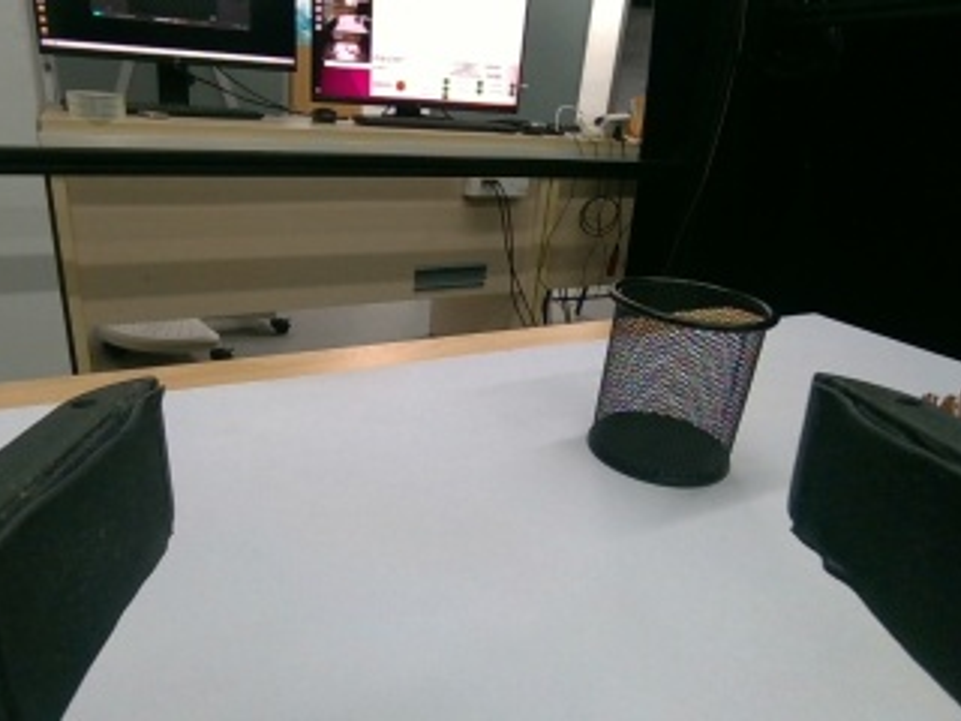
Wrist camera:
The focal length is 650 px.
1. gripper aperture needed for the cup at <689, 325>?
0.075 m
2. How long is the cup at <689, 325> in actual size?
0.124 m
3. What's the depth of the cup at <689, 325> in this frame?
0.329 m
